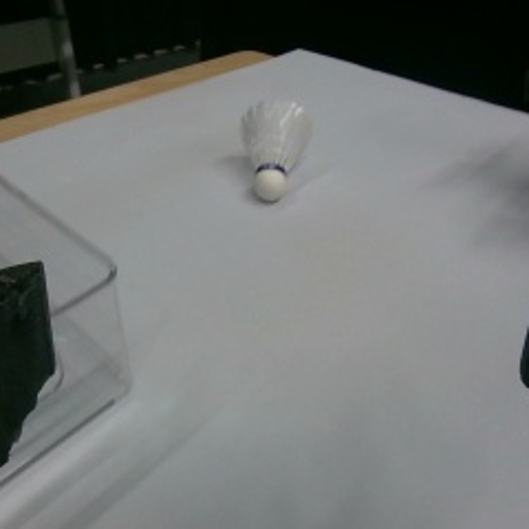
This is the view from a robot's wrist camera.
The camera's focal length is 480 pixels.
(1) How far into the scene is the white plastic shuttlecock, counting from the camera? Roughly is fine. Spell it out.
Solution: thirty-nine centimetres
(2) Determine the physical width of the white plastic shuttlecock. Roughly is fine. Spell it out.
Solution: five centimetres
